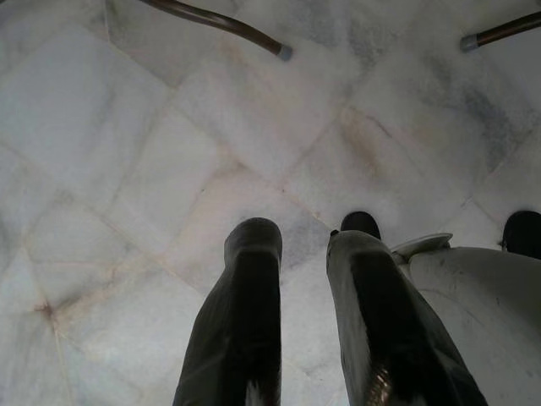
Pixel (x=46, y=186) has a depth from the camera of 27.6 inches.
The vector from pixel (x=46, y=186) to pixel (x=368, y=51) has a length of 27.2 inches.
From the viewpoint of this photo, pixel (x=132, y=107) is 26.7 inches away.
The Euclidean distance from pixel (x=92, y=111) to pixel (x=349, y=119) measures 20.1 inches.
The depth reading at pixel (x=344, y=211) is 25.0 inches.
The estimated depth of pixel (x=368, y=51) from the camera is 24.7 inches.
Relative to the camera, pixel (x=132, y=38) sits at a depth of 26.7 inches.
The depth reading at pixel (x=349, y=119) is 24.9 inches.
